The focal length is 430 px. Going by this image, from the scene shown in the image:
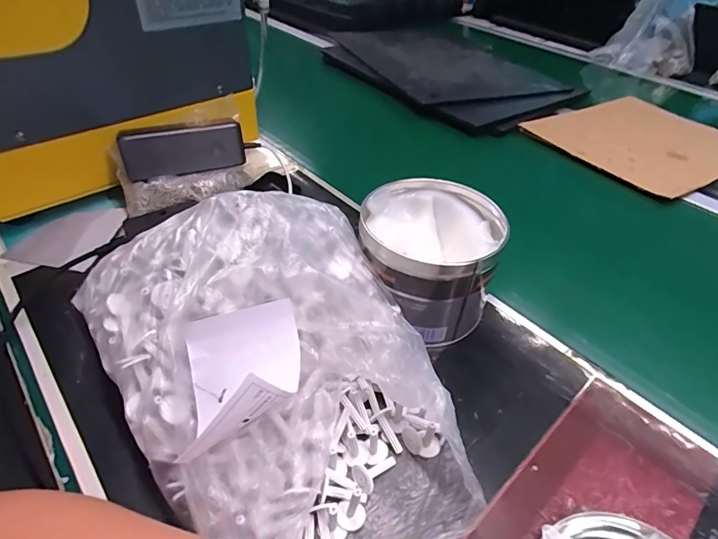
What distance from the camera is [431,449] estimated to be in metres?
0.33

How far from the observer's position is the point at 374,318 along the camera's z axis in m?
0.33

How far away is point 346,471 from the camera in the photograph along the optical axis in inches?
12.21

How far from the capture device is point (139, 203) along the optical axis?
47.3 cm

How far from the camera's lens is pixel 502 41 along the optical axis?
1.45m

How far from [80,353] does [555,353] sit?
0.43 m

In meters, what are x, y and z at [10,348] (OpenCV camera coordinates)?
(-0.304, 0.069, 0.377)

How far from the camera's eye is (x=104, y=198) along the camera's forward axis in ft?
1.77

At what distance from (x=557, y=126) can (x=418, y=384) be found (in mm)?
689

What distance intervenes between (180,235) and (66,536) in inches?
7.67

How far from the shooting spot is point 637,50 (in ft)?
3.32

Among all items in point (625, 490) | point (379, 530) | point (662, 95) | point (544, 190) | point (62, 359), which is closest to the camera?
point (379, 530)

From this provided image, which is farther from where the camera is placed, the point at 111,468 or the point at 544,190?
the point at 544,190

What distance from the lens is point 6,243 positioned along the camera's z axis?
47.7 cm

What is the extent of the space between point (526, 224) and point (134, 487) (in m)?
0.72

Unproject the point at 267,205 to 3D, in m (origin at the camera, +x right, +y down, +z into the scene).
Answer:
(-0.072, -0.050, 0.342)

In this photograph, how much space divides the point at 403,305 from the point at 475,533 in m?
0.17

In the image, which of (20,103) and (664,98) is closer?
(20,103)

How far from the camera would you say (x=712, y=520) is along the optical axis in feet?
0.99

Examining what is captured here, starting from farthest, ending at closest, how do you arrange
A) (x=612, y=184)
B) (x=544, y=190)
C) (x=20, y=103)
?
(x=20, y=103) → (x=544, y=190) → (x=612, y=184)

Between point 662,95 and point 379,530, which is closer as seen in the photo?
point 379,530

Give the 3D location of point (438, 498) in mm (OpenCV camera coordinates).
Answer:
(55, 158, 300)

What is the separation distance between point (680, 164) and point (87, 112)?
1083 millimetres
